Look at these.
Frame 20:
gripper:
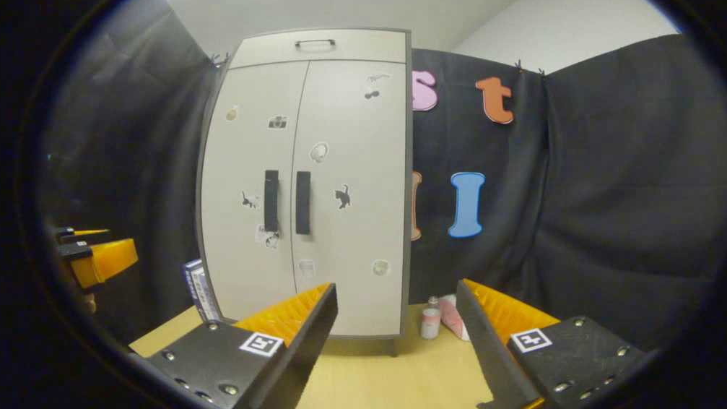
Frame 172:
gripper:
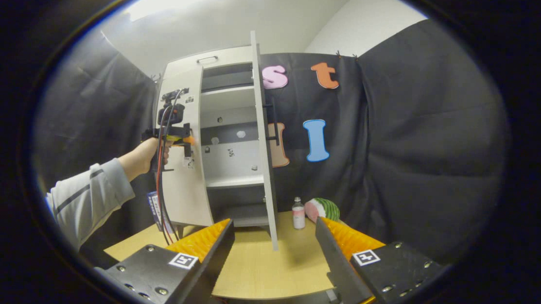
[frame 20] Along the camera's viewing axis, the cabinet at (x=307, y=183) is 0.511 metres out.
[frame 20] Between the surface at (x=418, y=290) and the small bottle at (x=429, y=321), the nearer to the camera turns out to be the small bottle at (x=429, y=321).
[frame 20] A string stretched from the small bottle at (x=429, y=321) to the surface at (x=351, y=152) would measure 0.625 metres.
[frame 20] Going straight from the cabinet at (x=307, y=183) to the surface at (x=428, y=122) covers 0.658 metres.
